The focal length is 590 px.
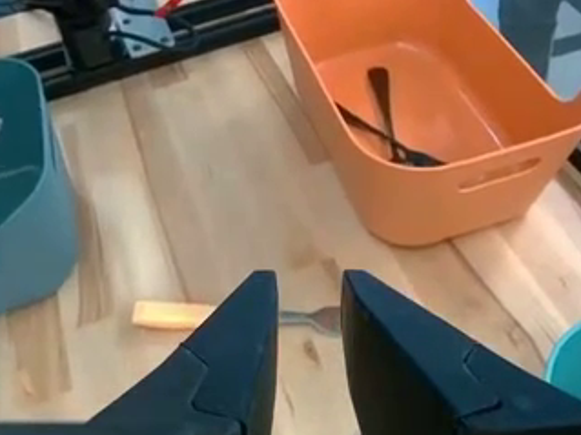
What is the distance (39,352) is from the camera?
0.45 metres

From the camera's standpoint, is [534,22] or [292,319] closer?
[292,319]

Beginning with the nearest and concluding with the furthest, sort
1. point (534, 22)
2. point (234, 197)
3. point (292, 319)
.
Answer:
point (292, 319), point (234, 197), point (534, 22)

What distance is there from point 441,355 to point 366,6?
0.56 metres

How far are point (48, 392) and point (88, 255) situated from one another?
4.67 inches

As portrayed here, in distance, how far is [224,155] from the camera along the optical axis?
0.56 m

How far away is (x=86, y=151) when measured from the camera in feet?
1.88

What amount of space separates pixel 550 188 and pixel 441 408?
490 millimetres

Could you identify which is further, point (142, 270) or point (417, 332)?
point (142, 270)

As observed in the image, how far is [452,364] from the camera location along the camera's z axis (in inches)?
2.83

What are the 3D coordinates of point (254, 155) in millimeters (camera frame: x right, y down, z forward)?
(-35, -58, 555)

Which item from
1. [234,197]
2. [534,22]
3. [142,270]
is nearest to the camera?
[142,270]

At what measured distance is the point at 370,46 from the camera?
0.62m

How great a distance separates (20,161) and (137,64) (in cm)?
16.8

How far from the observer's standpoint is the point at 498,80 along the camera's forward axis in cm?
52.8

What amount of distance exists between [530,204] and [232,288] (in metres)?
0.24

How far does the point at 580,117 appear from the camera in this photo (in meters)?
0.43

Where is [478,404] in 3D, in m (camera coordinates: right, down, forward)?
(0.020, 0.020, 0.064)

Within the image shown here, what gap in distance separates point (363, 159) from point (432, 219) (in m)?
0.08

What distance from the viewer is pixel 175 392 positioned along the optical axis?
0.06m

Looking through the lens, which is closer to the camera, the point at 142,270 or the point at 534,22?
the point at 142,270

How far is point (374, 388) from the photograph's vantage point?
0.09 m

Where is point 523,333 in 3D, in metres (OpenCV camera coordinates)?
(0.166, 0.083, 0.434)
